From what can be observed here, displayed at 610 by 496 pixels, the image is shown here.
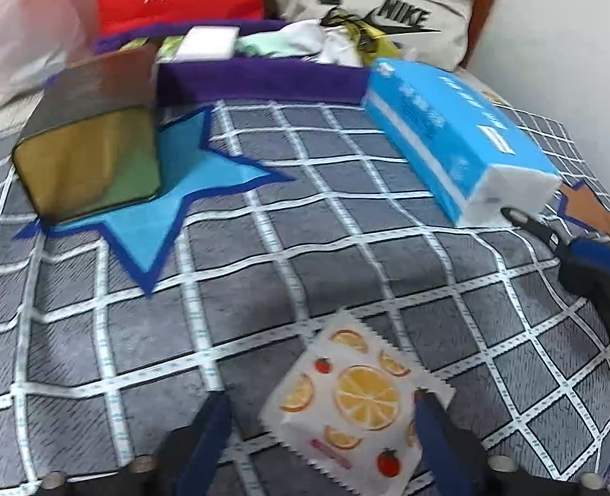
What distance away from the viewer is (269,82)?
257 mm

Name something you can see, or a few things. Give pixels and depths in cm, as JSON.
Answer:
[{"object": "bed", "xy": [56, 347], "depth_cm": 11.0}, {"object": "small white packet", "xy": [353, 413], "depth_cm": 11.5}, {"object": "big blue star", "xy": [165, 200], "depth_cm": 17.7}, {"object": "dark green tin", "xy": [91, 152], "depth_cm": 14.0}]

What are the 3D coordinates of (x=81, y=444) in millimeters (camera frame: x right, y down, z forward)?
(-84, 65, 85)

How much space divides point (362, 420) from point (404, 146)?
200mm

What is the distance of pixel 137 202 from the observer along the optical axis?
0.576 ft

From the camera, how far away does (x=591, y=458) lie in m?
0.099

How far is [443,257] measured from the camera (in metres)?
0.174

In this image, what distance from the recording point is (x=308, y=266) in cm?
15.5

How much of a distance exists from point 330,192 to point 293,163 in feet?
0.114

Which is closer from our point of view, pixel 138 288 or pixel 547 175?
pixel 138 288

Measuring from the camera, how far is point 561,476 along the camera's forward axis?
95mm

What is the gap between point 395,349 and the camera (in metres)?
0.138

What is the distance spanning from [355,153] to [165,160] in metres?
0.130

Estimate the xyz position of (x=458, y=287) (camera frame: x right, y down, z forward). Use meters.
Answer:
(0.082, 0.019, 0.165)

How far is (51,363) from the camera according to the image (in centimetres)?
10.5

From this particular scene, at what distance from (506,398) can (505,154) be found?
0.138 metres

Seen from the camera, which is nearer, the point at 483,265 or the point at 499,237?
the point at 483,265

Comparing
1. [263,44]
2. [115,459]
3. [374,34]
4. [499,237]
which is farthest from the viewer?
[263,44]
